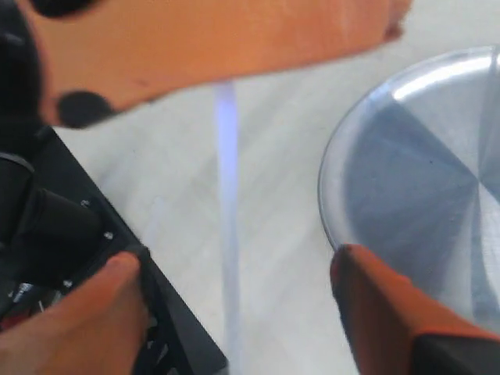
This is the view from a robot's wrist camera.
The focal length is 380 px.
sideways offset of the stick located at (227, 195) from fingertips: 20mm left
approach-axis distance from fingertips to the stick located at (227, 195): 291mm
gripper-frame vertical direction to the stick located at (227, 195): down
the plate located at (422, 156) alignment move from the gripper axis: 159mm right, 37mm down
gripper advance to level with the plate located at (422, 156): 227mm
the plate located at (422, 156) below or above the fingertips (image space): above
